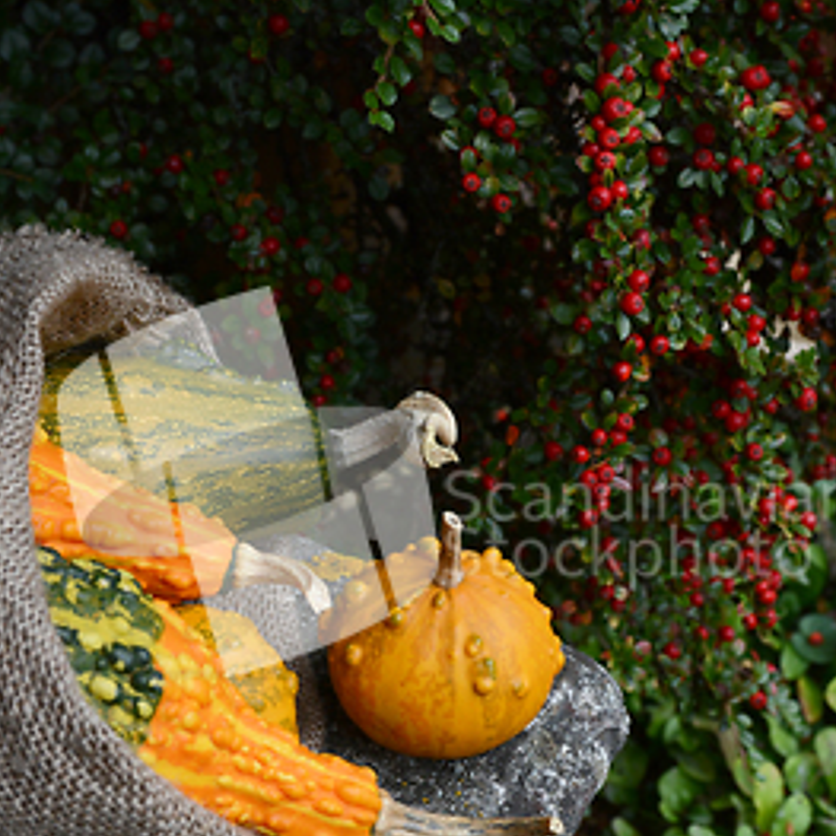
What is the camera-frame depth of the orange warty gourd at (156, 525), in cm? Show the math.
Edge pixels: (30, 450), (330, 608)
Actual size parallel to the image plane ≈ 11.0 cm
Size in pixels = sqrt((330 - 30)^2 + (608 - 450)^2) = 339 px
Focal length ≈ 2380 px
Distance = focal length * actual size / size in pixels = 2380 * 11.0 / 339 = 77.2 cm
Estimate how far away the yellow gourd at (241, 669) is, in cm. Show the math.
Edge pixels: (189, 603), (297, 733)
Actual size parallel to the image plane ≈ 5.6 cm
Size in pixels = sqrt((297 - 189)^2 + (733 - 603)^2) = 169 px
Distance = focal length * actual size / size in pixels = 2380 * 5.6 / 169 = 78.9 cm
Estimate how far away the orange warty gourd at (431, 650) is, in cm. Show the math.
Edge pixels: (510, 560), (362, 733)
Actual size parallel to the image plane ≈ 7.6 cm
Size in pixels = sqrt((510 - 362)^2 + (733 - 560)^2) = 228 px
Distance = focal length * actual size / size in pixels = 2380 * 7.6 / 228 = 79.3 cm
